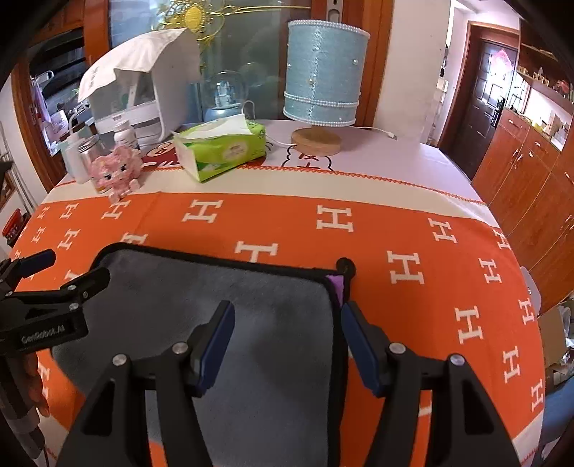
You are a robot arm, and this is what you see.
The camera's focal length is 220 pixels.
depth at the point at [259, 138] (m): 0.333
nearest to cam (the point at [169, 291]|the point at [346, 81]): point at [169, 291]
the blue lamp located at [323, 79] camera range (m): 0.266
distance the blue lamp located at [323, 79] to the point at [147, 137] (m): 0.443
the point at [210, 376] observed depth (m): 0.076
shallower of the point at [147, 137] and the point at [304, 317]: point at [304, 317]
